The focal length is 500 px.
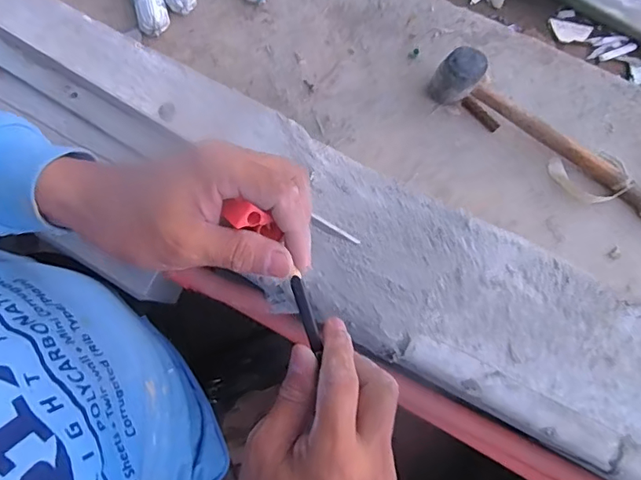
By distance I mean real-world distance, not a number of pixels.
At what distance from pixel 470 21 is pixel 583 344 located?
66.6 centimetres

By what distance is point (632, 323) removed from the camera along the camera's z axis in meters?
0.38

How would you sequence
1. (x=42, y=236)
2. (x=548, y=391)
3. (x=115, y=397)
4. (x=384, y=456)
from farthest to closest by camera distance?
(x=42, y=236) > (x=548, y=391) > (x=115, y=397) > (x=384, y=456)

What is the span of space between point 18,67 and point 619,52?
1798mm

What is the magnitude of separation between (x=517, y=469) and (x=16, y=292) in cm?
44.0

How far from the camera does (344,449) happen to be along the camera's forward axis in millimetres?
252

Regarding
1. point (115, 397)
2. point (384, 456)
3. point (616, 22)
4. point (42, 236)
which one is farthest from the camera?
point (616, 22)

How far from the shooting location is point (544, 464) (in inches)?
18.56

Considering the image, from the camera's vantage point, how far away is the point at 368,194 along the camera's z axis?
393mm

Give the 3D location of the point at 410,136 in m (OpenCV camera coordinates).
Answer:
(0.144, -0.169, 0.816)

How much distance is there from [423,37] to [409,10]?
0.175 feet

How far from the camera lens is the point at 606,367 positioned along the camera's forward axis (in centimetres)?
37.4

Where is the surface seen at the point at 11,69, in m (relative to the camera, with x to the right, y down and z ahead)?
(-0.258, -0.142, 0.393)

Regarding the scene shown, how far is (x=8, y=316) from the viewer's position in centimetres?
28.1

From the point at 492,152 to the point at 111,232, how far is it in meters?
0.70

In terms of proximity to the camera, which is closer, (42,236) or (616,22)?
(42,236)

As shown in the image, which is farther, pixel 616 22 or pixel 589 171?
pixel 616 22

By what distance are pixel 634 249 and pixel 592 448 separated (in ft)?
1.75

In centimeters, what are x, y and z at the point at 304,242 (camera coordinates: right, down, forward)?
(-0.9, 0.1, 26.5)

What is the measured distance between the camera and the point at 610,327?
379 millimetres

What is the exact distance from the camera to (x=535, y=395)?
1.214ft

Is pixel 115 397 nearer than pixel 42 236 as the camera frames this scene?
Yes

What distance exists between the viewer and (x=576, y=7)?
1.64 meters
